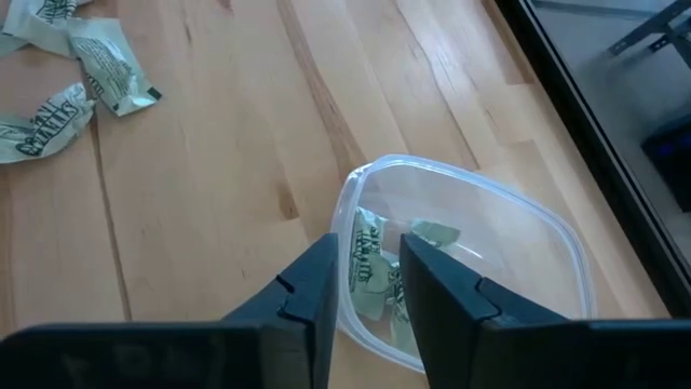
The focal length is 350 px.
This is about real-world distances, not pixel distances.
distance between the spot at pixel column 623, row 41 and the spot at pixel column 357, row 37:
2986 millimeters
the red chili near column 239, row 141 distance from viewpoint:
no red chili in this image
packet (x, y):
column 370, row 265
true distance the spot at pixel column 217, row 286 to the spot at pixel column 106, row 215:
59 millimeters
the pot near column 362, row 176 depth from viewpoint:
no pot in view
